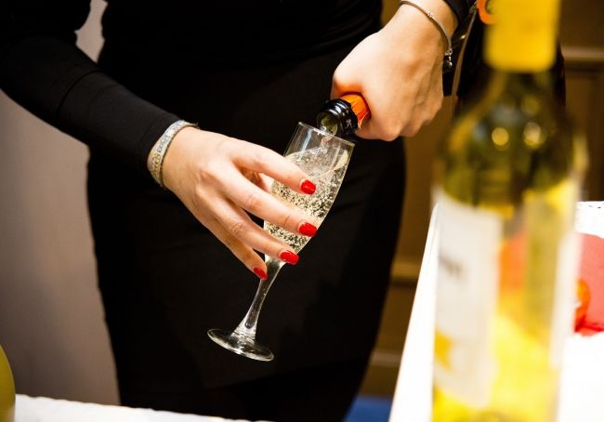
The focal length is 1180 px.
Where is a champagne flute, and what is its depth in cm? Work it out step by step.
Location: (317, 206)
Opposite edges: (239, 353), (330, 134)
Span in pixels = sqrt((330 - 239)^2 + (353 - 134)^2) = 237 px
Actual span ≈ 19.7 cm
Depth = focal length * actual span / span in pixels = 1180 * 19.7 / 237 = 98.1 cm
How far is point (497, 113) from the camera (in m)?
0.67
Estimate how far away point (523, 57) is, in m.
0.65
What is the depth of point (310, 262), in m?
1.29
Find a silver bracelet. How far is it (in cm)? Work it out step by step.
Location: (163, 149)
Opposite edges: (151, 175), (179, 120)
Span in pixels = sqrt((179 - 151)^2 + (175 - 120)^2) = 62 px
Actual span ≈ 5.4 cm
Depth = focal length * actual span / span in pixels = 1180 * 5.4 / 62 = 102.8 cm
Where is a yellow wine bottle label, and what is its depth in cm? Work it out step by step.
Location: (466, 301)
Opposite edges: (464, 402), (467, 206)
Span in pixels = sqrt((467 - 464)^2 + (402 - 206)^2) = 196 px
Actual span ≈ 11.1 cm
Depth = focal length * actual span / span in pixels = 1180 * 11.1 / 196 = 66.8 cm
